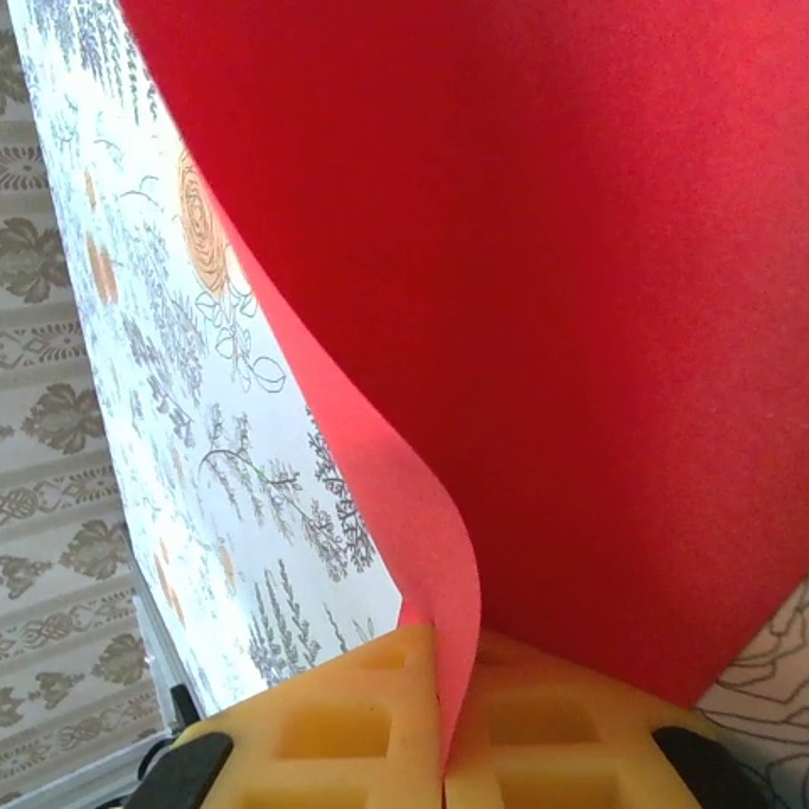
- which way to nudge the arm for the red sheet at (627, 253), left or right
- Right.
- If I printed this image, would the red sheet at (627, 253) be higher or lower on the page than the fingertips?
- Higher.
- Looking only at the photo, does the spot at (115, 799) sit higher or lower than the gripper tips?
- Lower.
